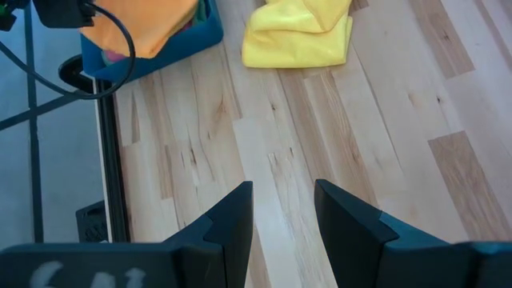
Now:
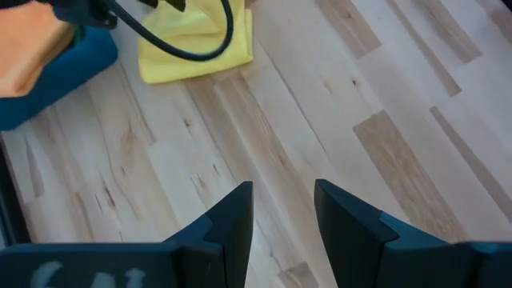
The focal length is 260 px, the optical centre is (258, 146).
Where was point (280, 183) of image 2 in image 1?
[348, 176]
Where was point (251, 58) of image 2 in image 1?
[344, 60]
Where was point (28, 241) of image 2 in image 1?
[120, 176]
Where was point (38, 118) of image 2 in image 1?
[146, 78]
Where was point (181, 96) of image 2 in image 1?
[272, 82]
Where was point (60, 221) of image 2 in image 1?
[148, 166]
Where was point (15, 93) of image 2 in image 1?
[148, 54]
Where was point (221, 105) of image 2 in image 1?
[307, 96]
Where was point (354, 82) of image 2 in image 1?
[438, 99]
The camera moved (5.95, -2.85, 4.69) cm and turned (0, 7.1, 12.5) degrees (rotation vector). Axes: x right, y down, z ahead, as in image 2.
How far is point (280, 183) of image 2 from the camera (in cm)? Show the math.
In image 1: (348, 176)
Lens distortion: small
With the camera's turn undone = (348, 176) rotated by (0, -7.1, -12.5) degrees = (318, 159)
Parallax in x = 318 - 280 = 38 px
Pixels from centre = 318 - 258 = 60 px
Depth = (focal length × move right - pixels from centre × move ahead) / parallax = (260 × 5.95 - 60 × 4.69) / 38 = (1547 - 281.4) / 38 = 1265.6 / 38 = 33.3 cm
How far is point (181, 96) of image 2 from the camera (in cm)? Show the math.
In image 1: (272, 82)
Lens distortion: small
With the camera's turn undone = (272, 82) rotated by (0, -7.1, -12.5) degrees = (226, 84)
Parallax in x = 226 - 181 = 45 px
Pixels from centre = 226 - 258 = -32 px
Depth = (focal length × move right - pixels from centre × move ahead) / parallax = (260 × 5.95 - (-32) × 4.69) / 45 = (1547 - (-150.08)) / 45 = 1697.08 / 45 = 37.7 cm
